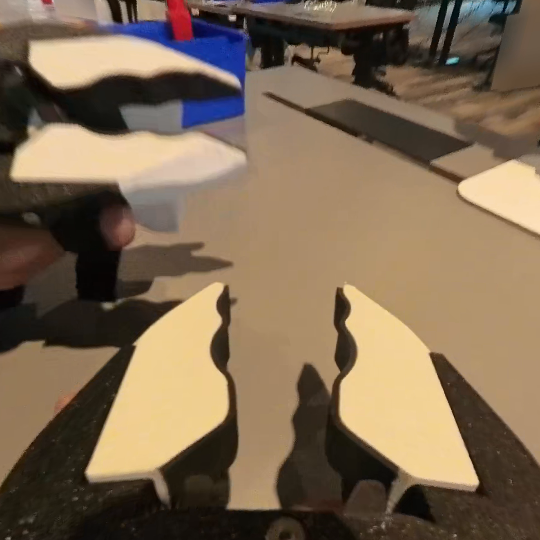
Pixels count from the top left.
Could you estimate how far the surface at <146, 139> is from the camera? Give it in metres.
Approx. 0.147 metres
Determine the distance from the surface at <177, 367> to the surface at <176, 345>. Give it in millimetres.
Approx. 9 millimetres
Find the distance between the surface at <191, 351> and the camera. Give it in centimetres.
Approx. 8.8 centimetres
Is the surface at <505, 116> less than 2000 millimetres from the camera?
No
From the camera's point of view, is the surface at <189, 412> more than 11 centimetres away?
No
